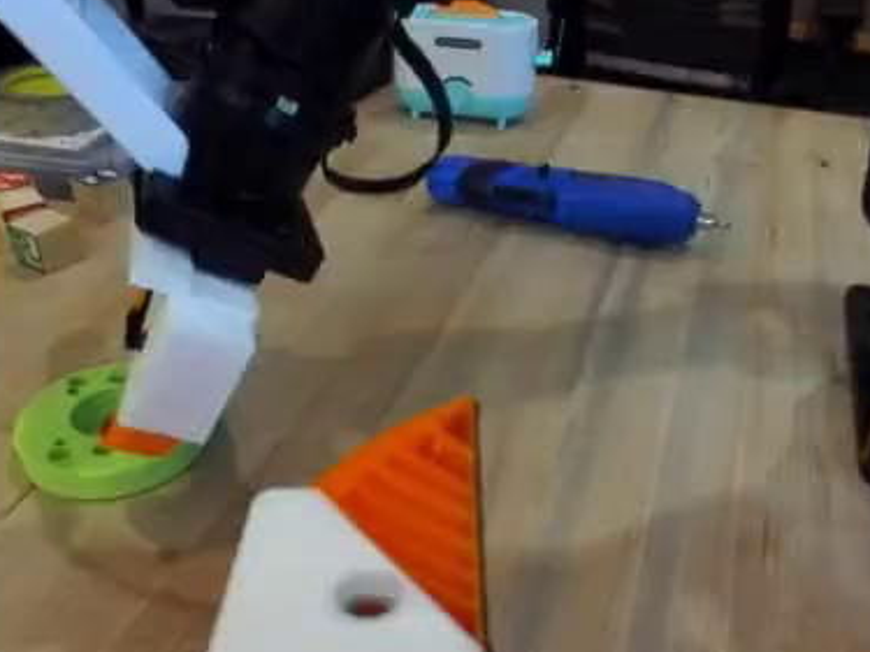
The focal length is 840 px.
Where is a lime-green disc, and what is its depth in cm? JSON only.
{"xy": [77, 469], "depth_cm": 38.5}
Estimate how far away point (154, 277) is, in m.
0.314
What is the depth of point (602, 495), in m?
0.410
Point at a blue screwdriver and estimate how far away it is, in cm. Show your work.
Location: (629, 209)
Edge pixels: (571, 230), (583, 173)
Size in the image = √((583 − 571)² + (230 − 173)²) = 58 px
True size ≈ 4.0 cm
Depth = focal length × true size / size in the image = 840 × 4.0 / 58 = 57.9 cm
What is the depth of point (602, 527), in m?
0.392
